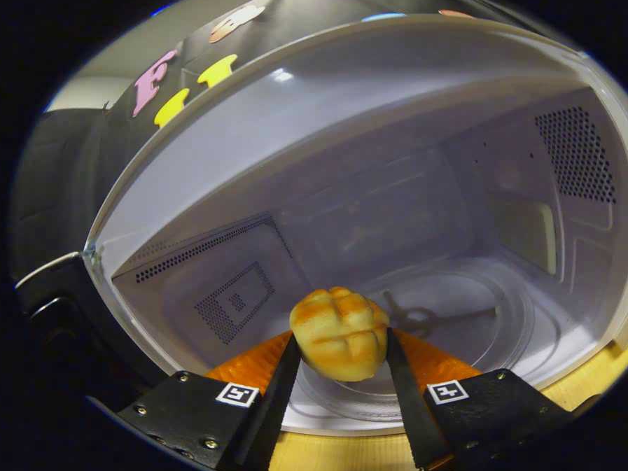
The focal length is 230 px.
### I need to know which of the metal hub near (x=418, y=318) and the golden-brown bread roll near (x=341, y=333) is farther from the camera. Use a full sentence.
Of the pair the metal hub near (x=418, y=318) and the golden-brown bread roll near (x=341, y=333), the one farther out is the metal hub.

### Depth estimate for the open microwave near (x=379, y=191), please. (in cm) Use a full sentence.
The depth of the open microwave near (x=379, y=191) is 25.1 cm.

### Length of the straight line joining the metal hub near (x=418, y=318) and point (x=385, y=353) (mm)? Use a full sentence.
Point (x=385, y=353) lies at a distance from the metal hub near (x=418, y=318) of about 83 mm.

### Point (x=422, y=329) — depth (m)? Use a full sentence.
From where the picture was taken, point (x=422, y=329) is about 0.160 m away.

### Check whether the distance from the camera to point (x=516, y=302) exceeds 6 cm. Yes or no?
yes

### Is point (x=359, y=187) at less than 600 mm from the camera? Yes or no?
yes

